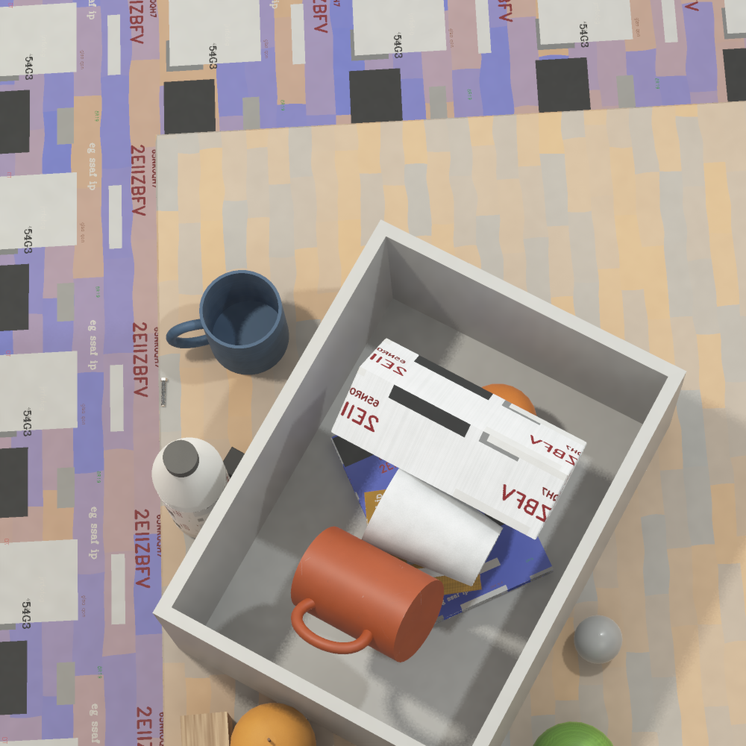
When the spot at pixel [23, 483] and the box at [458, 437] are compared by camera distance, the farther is the spot at pixel [23, 483].
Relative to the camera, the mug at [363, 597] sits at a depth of 181 cm.
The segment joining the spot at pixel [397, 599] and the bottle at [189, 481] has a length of 22 cm.
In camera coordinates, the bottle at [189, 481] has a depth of 189 cm.
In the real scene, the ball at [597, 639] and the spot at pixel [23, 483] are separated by 127 cm, point to point.
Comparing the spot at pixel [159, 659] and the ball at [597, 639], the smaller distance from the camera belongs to the ball at [597, 639].
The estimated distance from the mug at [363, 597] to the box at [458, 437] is 16 cm.
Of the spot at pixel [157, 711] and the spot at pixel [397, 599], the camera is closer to the spot at pixel [397, 599].
